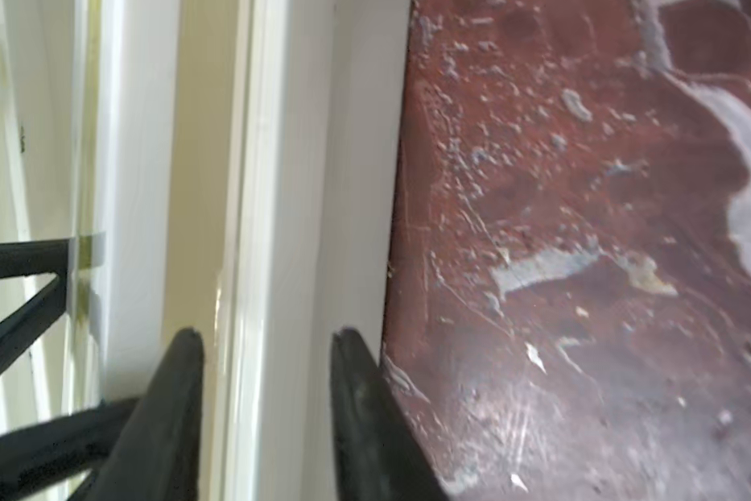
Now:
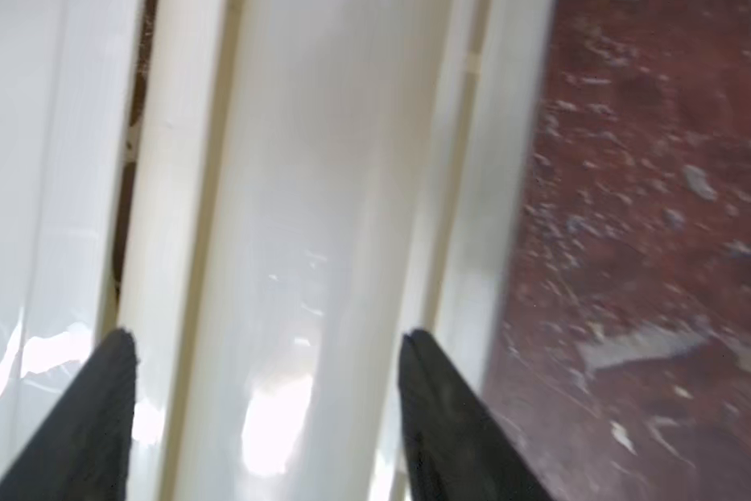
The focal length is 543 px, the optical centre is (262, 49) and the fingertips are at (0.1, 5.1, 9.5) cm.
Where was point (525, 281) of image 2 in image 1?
[443, 212]
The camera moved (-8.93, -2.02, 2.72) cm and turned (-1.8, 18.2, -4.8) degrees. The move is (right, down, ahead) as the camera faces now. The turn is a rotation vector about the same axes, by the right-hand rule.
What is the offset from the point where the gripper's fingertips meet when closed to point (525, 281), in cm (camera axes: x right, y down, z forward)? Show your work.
In image 1: (443, 212)
Lens distortion: small
Corrected for the turn = (443, 212) rotated by (1.8, -18.2, 4.8) degrees = (251, 193)
Parallax in x = 251 - 525 = -274 px
Pixels from centre = 251 - 262 = -11 px
Depth = (focal length * move right - pixels from centre * move ahead) / parallax = (543 * (-8.93) - (-11) * 2.72) / (-274) = (-4848.99 - (-29.92)) / (-274) = -4819.07 / (-274) = 17.6 cm
Right of the camera ~ 8.5 cm
Down from the camera ~ 7.0 cm
From the fingertips = (right, down, depth) - fingertips = (8.5, 7.0, 17.6) - (0.1, 5.1, 9.5) = (8.4, 1.9, 8.1) cm
Is that point where the fingertips would close? no
